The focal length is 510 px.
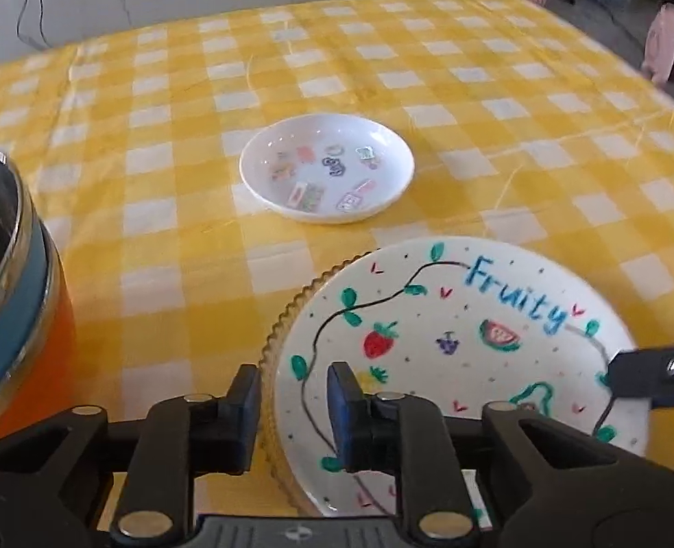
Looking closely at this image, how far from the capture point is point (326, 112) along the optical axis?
1.132 feet

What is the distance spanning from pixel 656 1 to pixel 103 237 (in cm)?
287.9

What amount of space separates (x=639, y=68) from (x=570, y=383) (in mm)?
1689

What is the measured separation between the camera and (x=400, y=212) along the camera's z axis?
27.7 cm

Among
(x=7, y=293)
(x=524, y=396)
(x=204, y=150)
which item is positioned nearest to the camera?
(x=7, y=293)

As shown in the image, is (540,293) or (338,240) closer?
(540,293)

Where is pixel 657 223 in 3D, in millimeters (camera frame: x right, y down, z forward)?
(204, -29, 277)

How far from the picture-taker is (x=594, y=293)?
0.677 feet

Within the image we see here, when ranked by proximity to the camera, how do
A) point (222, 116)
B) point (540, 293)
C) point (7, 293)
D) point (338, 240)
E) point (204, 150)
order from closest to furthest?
point (7, 293) < point (540, 293) < point (338, 240) < point (204, 150) < point (222, 116)

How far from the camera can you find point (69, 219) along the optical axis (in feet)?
0.885

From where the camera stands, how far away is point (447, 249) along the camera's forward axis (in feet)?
0.751

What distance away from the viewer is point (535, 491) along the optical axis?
67mm

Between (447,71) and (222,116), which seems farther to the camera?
(447,71)

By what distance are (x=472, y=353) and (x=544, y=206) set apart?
0.415ft

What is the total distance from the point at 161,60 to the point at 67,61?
0.367 ft

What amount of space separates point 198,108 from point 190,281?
6.62 inches

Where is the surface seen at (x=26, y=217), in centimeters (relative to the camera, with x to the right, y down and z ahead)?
(-9.3, -1.6, 13.3)

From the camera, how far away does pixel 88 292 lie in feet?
0.771

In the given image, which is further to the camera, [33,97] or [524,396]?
[33,97]

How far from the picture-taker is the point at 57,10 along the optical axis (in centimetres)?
130.5

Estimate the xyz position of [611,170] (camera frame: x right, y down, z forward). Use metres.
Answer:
(0.191, -0.069, 0.312)

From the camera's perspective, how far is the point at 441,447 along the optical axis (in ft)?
0.274

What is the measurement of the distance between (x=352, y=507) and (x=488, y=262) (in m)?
0.126
